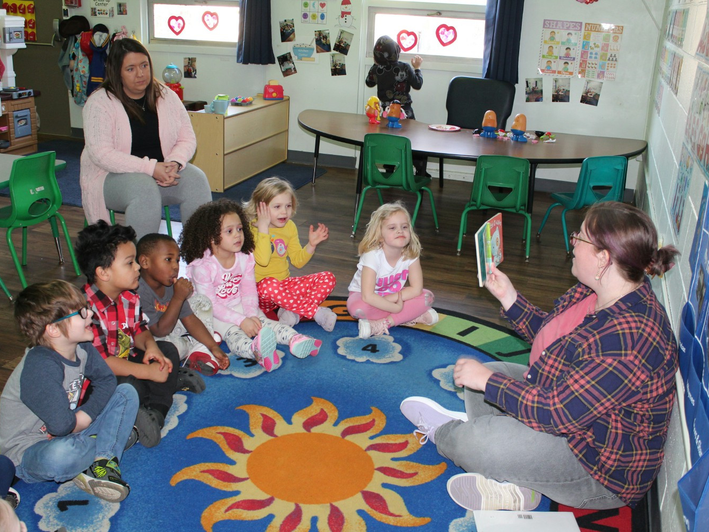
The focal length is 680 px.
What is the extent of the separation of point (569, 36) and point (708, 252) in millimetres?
4641

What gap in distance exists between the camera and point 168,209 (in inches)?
167

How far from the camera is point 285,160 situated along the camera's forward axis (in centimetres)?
682

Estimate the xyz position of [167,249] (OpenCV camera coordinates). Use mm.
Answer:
(-727, -63, 2631)

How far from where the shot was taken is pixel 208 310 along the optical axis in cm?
294

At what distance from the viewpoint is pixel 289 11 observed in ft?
20.9

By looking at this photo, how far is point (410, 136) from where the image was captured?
474 cm

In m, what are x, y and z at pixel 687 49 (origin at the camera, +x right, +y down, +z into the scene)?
(1.63, -1.06, 3.29)

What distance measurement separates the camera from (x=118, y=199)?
342cm

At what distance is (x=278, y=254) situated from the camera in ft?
10.8

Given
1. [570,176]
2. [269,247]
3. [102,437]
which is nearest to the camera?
[102,437]

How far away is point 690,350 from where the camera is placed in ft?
5.64

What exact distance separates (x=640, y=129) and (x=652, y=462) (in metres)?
4.61

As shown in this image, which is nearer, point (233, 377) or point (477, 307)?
point (233, 377)

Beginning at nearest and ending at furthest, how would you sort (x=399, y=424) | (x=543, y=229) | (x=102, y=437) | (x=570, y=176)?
1. (x=102, y=437)
2. (x=399, y=424)
3. (x=543, y=229)
4. (x=570, y=176)

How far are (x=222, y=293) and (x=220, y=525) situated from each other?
1.21 metres

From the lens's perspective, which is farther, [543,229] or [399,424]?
[543,229]

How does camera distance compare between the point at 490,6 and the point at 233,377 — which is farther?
the point at 490,6

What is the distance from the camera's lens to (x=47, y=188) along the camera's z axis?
3.55 metres

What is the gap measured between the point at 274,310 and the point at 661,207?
1936 mm

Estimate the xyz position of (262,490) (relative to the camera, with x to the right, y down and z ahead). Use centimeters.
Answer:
(-29, 70, 211)

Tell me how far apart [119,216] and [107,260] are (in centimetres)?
266

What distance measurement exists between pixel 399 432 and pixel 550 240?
2768mm
